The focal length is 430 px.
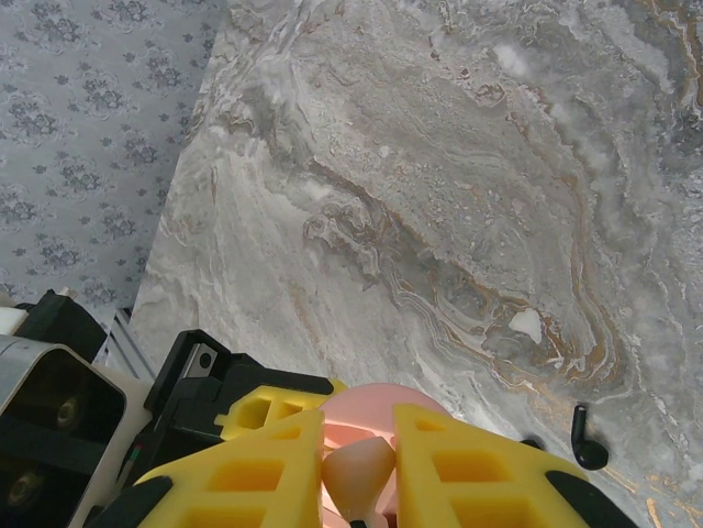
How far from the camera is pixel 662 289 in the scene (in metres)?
0.223

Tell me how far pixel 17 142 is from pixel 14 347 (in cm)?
56.1

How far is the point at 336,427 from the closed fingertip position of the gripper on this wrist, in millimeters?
22

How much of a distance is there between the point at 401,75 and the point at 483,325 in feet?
0.702

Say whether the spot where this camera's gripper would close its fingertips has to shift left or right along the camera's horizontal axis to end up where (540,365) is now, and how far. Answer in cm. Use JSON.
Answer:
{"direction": "right", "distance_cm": 11.3}

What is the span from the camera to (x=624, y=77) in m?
0.245

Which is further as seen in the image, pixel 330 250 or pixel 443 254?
pixel 330 250

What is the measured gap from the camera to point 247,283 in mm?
463

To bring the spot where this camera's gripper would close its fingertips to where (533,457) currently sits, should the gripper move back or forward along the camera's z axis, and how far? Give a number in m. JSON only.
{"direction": "back", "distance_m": 0.027}

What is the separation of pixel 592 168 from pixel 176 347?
0.244m

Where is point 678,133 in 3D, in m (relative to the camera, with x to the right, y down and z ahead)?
(0.173, -0.070, 0.226)

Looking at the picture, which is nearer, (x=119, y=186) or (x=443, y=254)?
(x=443, y=254)

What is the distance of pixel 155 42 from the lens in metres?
0.579

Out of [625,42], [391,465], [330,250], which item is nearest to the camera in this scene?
[391,465]

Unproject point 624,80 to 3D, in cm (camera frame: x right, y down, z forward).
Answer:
(15.7, -10.6, 24.5)

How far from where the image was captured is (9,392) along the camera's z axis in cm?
9.5

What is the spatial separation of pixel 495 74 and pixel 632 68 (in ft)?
0.276

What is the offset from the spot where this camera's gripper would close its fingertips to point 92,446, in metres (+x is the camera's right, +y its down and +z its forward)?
(-0.074, 0.015, 0.026)

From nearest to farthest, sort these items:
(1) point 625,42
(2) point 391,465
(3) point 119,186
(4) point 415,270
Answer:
1. (2) point 391,465
2. (1) point 625,42
3. (4) point 415,270
4. (3) point 119,186

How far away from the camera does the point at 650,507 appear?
0.710 feet

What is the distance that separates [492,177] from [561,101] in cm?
6.1

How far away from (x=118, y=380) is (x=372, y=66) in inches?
13.09

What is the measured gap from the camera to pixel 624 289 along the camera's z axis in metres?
0.234

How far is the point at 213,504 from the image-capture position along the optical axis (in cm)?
5.8

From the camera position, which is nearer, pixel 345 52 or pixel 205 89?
pixel 345 52

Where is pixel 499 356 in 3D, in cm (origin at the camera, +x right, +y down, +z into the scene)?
(9.4, 6.0, 27.6)

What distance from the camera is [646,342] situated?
8.87 inches
